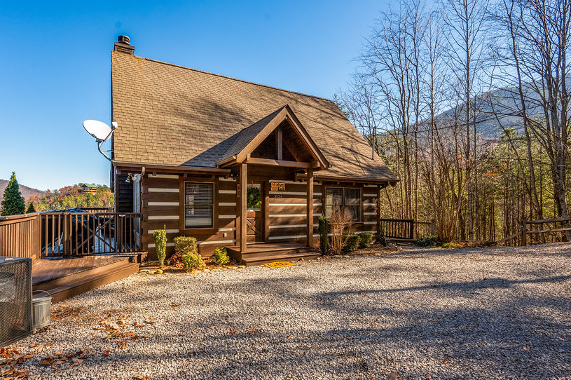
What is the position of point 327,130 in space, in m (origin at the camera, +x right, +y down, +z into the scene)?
(2.09, -3.17, 14.52)

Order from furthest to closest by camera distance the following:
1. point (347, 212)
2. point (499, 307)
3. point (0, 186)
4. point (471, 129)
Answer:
point (0, 186) → point (471, 129) → point (347, 212) → point (499, 307)

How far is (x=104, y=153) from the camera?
8071mm

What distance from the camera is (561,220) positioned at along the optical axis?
11.9 meters

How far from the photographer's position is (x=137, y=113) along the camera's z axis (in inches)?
357

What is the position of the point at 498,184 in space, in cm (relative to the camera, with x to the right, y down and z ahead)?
(1589, -31, 2198)

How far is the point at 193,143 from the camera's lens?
9219 mm

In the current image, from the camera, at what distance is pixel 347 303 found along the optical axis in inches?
210

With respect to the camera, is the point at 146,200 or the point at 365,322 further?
the point at 146,200

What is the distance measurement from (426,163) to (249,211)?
38.6 ft

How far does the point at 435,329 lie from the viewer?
433cm

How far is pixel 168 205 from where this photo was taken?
26.8ft

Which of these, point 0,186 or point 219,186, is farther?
point 0,186

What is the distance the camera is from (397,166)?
21236 millimetres

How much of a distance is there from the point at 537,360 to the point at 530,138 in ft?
55.8

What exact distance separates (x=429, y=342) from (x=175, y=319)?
395cm

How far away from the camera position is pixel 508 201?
73.7ft

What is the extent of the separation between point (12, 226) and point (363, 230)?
12331 millimetres

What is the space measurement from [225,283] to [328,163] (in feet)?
17.9

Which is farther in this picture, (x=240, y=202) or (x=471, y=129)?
(x=471, y=129)

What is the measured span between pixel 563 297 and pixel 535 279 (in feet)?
4.60

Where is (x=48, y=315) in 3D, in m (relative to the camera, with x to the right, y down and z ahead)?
(-3.86, 2.04, 3.72)

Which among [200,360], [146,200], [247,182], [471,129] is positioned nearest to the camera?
[200,360]
